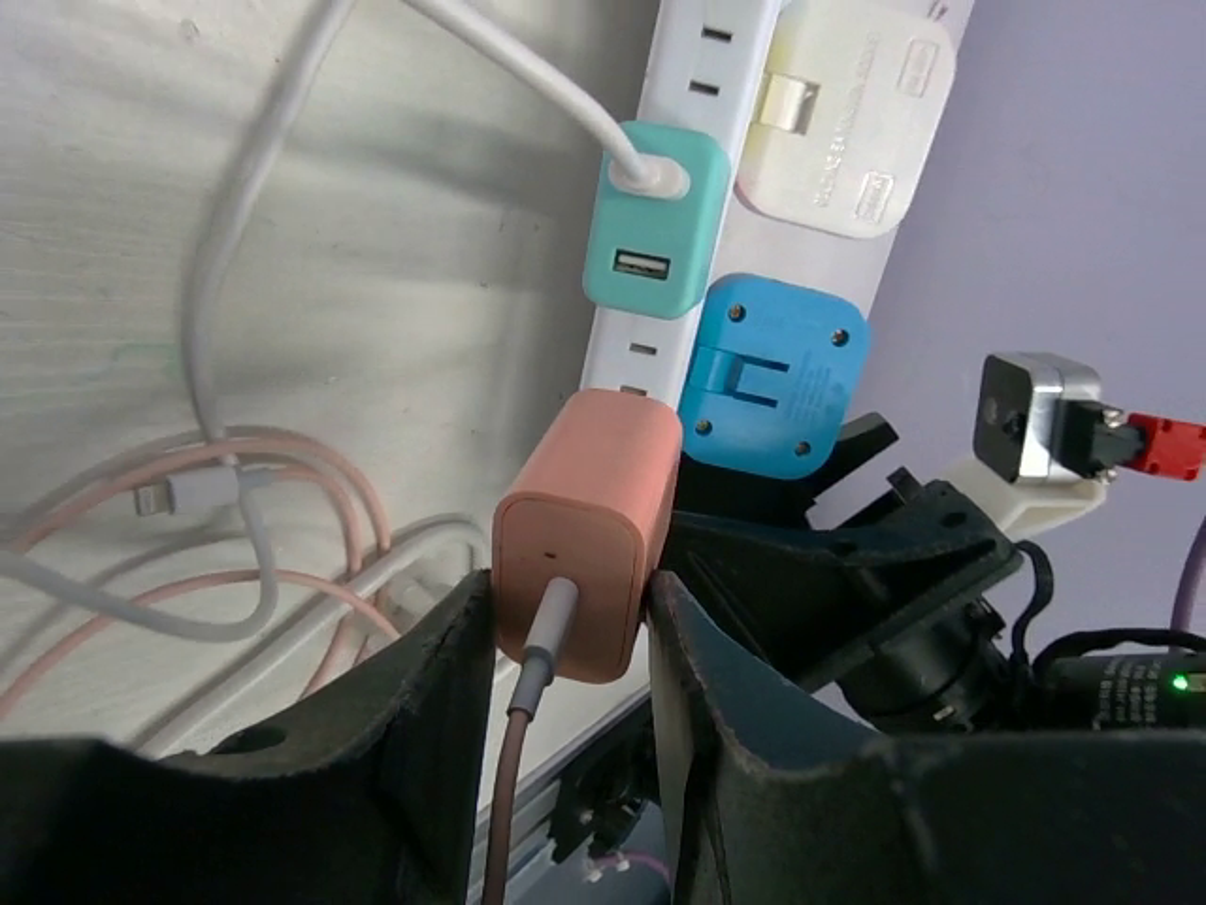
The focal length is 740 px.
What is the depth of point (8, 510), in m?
0.140
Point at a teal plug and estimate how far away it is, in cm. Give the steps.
Location: (651, 246)
Edges: (597, 207), (716, 233)
Size in the image = sqrt((716 - 597)^2 + (233 - 207)^2) = 122 px
True size: about 2.8 cm
Depth = focal length * true size / size in the image = 740 * 2.8 / 122 = 17.0 cm
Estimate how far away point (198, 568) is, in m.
0.178
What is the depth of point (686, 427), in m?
0.249
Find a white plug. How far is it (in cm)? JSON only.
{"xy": [860, 70], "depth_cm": 22.5}
